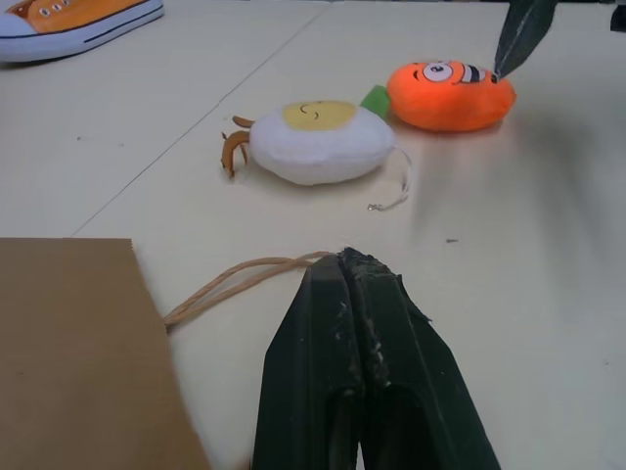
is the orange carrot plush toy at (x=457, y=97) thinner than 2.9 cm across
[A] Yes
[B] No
B
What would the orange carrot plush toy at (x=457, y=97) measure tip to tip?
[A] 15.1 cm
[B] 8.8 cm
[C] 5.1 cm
B
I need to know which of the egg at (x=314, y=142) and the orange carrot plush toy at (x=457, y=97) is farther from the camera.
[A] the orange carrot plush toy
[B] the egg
A
